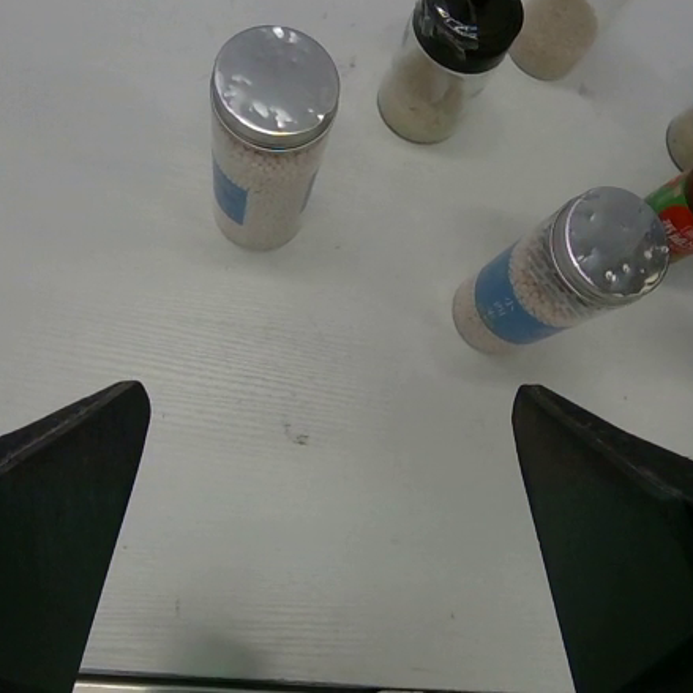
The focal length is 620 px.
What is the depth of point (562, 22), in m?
0.432
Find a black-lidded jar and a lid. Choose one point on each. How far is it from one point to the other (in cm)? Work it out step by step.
Black-lidded jar: at (463, 29), depth ≈ 34.2 cm
Lid: at (273, 86), depth ≈ 26.6 cm
Difference across the image ≈ 11.4 cm
Depth difference = 34.2 - 26.6 = 7.6 cm
Distance = √(difference across the image² + depth difference²) = √(11.4² + 7.6²) = 13.7 cm
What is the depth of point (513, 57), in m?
0.477
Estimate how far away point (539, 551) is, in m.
0.394
